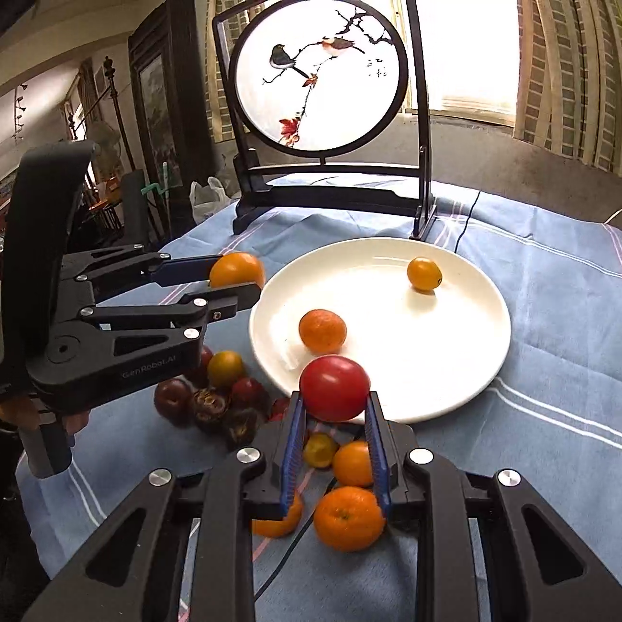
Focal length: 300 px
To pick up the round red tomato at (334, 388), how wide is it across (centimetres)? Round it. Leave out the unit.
3
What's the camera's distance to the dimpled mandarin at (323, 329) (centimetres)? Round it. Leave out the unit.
26
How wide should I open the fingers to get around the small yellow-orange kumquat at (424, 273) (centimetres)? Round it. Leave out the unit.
4
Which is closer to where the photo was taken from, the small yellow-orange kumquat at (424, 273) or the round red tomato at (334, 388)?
round red tomato
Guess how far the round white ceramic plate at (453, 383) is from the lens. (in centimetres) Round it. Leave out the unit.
23
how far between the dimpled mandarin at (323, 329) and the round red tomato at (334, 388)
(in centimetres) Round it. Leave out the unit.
15
